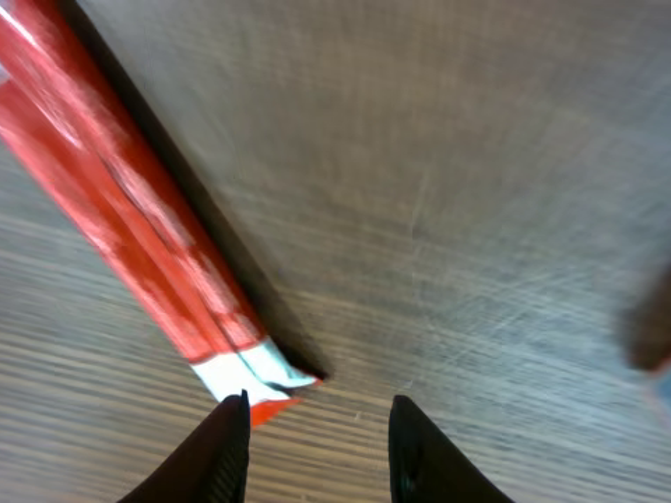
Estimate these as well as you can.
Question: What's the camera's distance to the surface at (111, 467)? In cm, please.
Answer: Its depth is about 18.0 cm.

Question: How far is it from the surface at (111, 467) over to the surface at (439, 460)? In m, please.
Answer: My estimate is 0.166 m.

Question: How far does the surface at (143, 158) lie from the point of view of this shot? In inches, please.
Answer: I'd estimate 4.1 in.

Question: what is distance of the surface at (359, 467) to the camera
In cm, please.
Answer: It's about 16.5 cm away.

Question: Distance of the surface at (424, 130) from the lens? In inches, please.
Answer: About 4.0 in from the camera.

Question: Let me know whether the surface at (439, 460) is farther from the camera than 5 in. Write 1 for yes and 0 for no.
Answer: 0

